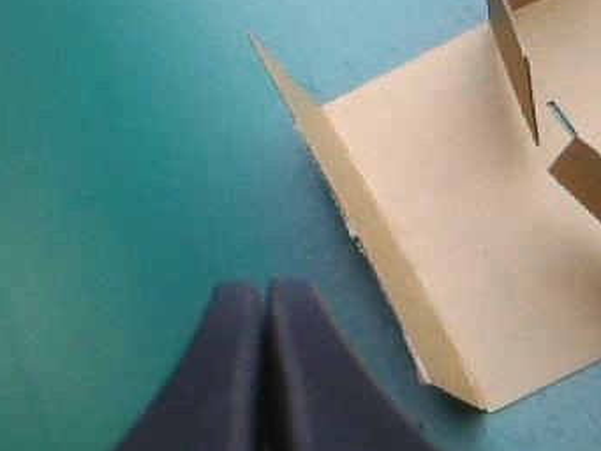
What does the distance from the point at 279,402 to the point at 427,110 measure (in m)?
0.385

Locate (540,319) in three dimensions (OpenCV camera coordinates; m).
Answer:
(0.109, 0.042, 0.414)

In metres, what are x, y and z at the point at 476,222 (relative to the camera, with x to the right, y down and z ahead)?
(0.086, -0.002, 0.437)

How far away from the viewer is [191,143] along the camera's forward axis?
0.493m

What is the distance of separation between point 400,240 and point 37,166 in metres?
0.221

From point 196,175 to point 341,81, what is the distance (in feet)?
0.317

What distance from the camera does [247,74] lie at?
0.501m

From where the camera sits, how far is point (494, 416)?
0.406 meters

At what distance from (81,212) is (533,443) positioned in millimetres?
263

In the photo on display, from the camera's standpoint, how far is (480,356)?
415 mm

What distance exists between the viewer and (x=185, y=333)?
45.4 cm

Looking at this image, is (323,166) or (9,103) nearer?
(323,166)

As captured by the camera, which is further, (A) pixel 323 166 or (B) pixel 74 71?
(B) pixel 74 71

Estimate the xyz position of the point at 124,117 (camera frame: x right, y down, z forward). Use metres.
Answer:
(-0.105, -0.064, 0.510)

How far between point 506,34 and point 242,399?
1.174 ft

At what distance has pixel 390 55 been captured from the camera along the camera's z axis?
48.2 cm

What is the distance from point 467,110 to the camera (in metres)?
0.458

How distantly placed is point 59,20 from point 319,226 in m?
0.232

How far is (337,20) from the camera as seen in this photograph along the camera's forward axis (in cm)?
49.9

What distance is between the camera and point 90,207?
1.619 ft
